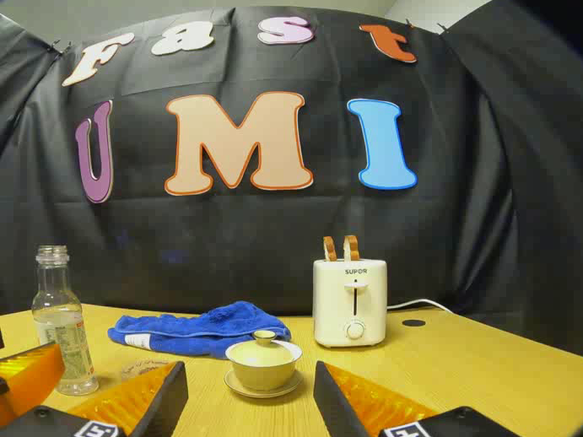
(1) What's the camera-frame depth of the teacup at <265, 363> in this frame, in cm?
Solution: 25.3 cm
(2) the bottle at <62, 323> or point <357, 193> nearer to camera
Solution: the bottle at <62, 323>
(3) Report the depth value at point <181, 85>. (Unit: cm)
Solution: 68.2 cm
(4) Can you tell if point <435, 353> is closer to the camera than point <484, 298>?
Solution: yep
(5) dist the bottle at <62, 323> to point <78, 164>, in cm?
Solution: 70.1 cm
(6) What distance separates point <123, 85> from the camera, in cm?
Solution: 67.5 cm
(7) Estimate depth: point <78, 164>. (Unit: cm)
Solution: 63.9 cm
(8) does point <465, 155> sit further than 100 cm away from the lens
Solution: nope
